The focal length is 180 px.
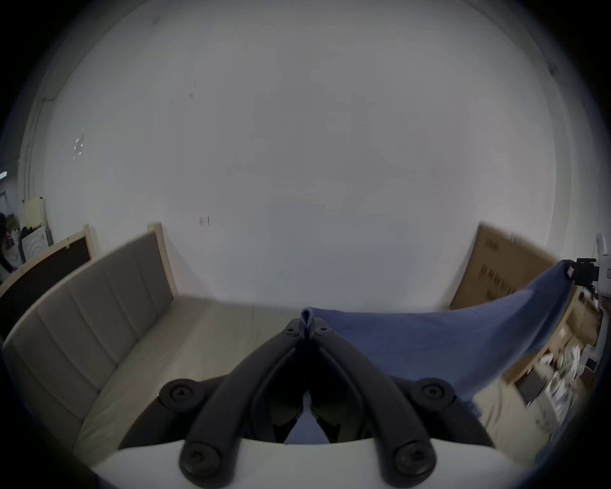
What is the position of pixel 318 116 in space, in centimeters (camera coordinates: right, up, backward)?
(4.2, 43.1, -50.6)

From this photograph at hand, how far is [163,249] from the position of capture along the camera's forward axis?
27.18 inches

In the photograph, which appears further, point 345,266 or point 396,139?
point 345,266

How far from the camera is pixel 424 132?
1.641 feet

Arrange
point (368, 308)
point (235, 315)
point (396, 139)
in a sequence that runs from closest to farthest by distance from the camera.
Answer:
point (396, 139) < point (235, 315) < point (368, 308)

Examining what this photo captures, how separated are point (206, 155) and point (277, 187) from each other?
0.303 m

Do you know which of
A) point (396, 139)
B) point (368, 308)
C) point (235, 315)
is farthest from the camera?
point (368, 308)

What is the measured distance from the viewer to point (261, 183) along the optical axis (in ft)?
1.950

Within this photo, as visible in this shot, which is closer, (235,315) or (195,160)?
(195,160)

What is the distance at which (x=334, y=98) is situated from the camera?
479mm

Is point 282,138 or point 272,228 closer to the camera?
point 282,138

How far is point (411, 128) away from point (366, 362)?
74.4 cm

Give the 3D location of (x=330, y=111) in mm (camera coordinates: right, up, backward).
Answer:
(83, 451, -498)

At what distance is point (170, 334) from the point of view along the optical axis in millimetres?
514

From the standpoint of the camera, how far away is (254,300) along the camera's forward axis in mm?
785

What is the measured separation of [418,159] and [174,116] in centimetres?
97.8

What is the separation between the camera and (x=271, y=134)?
1.742 ft

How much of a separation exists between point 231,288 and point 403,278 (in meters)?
0.781

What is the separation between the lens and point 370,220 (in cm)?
63.7

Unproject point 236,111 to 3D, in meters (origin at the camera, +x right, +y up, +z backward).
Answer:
(-0.243, 0.472, -0.495)

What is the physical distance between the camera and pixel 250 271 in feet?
2.385

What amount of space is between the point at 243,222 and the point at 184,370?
56.5cm

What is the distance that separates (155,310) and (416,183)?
1.224m
